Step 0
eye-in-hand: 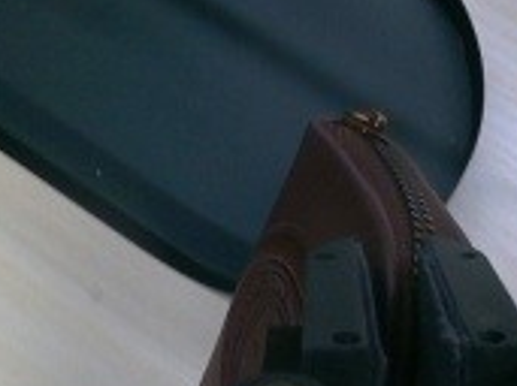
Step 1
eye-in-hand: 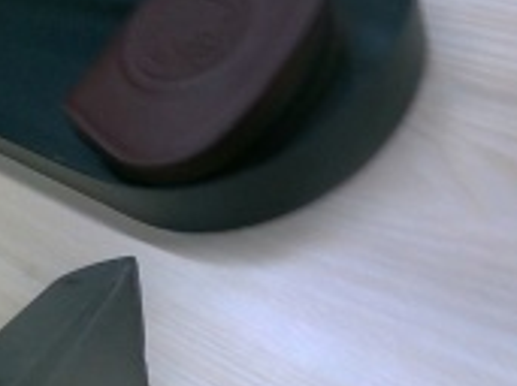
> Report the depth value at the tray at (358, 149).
Estimated at 22.5 centimeters.
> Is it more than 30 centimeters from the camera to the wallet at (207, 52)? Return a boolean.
false
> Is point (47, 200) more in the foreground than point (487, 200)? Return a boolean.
false
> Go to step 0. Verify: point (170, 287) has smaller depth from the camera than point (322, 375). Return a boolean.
false
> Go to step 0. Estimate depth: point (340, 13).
I'd say 27.1 centimeters.
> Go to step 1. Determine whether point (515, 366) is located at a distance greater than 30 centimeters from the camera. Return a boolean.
false
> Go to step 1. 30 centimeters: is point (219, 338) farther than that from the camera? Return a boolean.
false
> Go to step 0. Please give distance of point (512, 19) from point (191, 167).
Somewhere around 14.3 centimeters.
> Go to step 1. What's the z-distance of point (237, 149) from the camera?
Maybe 23.3 centimeters.
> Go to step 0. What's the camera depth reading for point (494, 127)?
Approximately 25.7 centimeters.
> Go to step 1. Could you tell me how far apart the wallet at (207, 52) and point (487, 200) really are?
I'd say 11.4 centimeters.
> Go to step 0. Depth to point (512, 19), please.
Around 25.8 centimeters.
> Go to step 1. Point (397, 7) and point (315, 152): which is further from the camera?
point (397, 7)
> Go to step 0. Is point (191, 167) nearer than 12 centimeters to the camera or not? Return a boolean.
false
